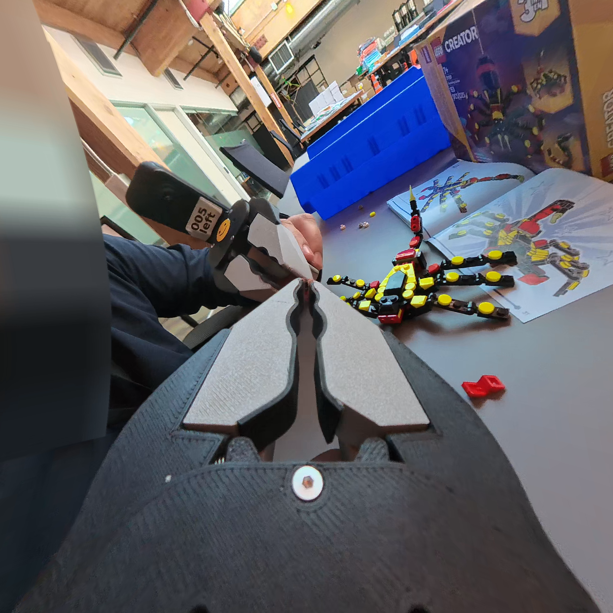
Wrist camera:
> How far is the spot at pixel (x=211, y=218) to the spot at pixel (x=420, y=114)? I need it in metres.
About 0.329 m.
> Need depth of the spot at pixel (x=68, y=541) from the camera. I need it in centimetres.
Estimated at 4.6 cm.
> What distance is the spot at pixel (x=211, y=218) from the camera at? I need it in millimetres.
The spot at pixel (x=211, y=218) sits about 267 mm away.
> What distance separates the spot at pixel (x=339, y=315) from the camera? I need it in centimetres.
Around 10.4 cm.
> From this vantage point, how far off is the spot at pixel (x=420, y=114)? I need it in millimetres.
The depth is 362 mm.
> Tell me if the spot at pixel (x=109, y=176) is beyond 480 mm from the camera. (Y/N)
Y
